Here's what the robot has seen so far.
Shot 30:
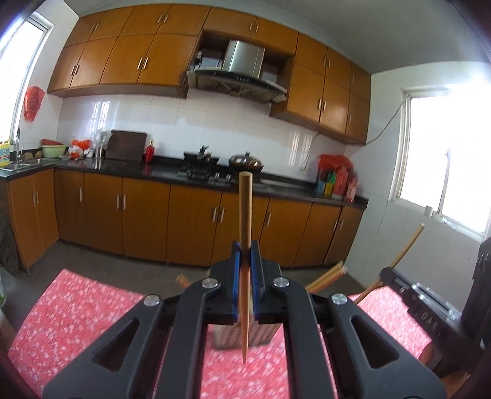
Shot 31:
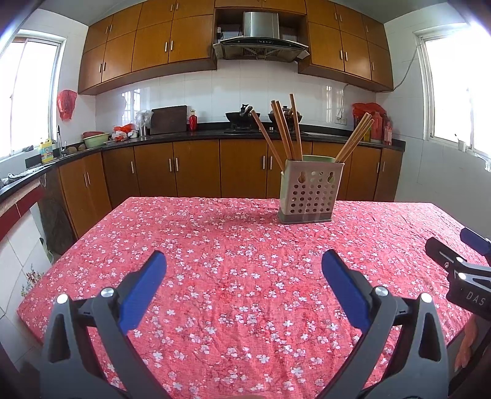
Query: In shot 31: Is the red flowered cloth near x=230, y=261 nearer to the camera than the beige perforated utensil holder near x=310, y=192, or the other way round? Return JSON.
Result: {"estimate": "red flowered cloth"}
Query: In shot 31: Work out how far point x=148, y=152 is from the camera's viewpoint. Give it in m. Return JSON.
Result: {"estimate_m": 1.40}
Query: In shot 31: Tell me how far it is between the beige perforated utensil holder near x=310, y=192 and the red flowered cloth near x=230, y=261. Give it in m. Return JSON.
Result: {"estimate_m": 0.22}
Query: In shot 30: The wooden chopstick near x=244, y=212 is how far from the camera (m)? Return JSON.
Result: {"estimate_m": 0.10}
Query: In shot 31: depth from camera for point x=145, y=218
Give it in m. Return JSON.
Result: {"estimate_m": 0.41}
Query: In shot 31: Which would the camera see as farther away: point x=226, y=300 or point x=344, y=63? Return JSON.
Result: {"estimate": "point x=344, y=63"}
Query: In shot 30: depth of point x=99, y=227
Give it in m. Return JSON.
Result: {"estimate_m": 1.20}
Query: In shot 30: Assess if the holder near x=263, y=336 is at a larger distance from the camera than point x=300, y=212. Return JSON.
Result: {"estimate": false}
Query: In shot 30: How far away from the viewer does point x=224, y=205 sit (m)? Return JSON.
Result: {"estimate_m": 1.41}
